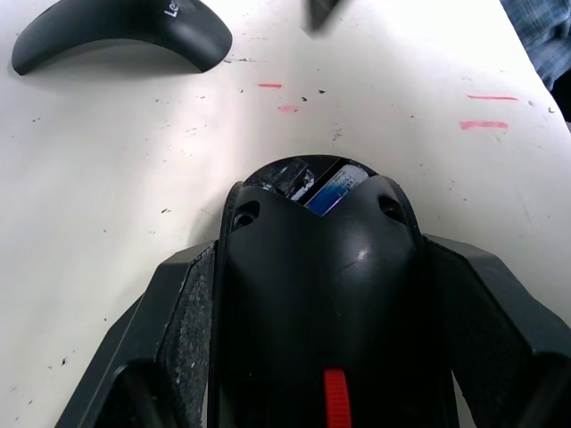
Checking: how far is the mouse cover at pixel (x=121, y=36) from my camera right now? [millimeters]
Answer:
170
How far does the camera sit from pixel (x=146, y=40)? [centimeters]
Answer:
17.1
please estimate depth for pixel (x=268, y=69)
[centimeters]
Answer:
19.3
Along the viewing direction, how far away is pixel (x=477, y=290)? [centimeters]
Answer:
6.6
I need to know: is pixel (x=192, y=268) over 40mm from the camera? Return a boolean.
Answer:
true
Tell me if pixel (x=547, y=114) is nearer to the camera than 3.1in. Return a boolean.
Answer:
false
